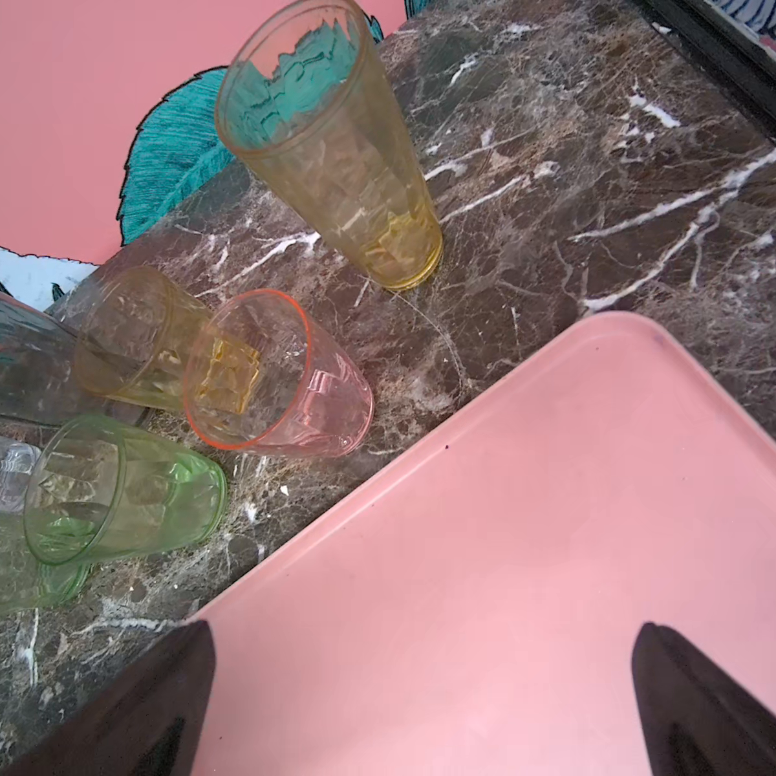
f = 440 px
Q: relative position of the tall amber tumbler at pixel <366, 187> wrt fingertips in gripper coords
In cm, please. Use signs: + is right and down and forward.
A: [-2.5, -7.8, +18.9]
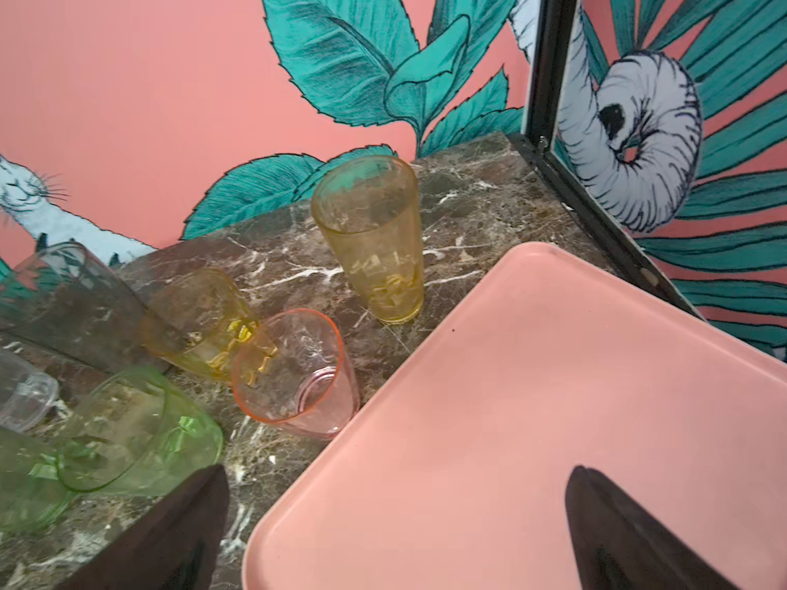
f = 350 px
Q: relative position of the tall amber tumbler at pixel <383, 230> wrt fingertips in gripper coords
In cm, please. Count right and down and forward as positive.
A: [-0.5, -0.8, +18.0]
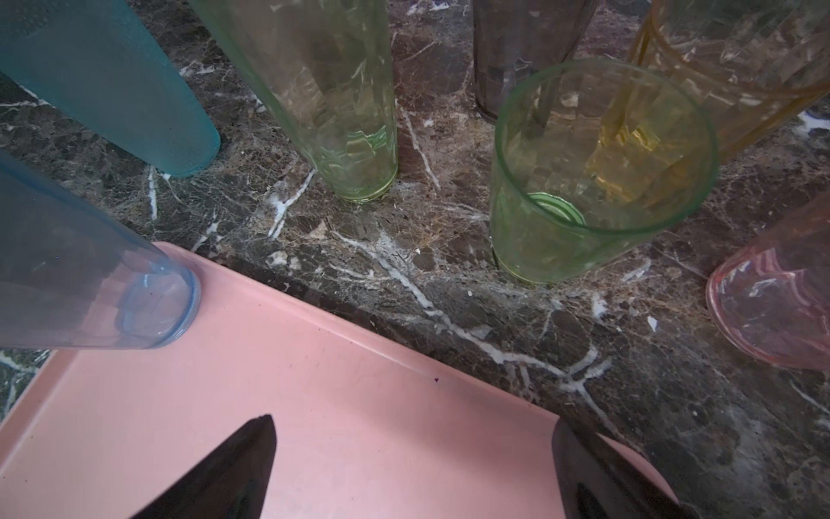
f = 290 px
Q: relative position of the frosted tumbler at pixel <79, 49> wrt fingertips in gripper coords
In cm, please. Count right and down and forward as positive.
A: [-18.4, -11.6, +13.9]
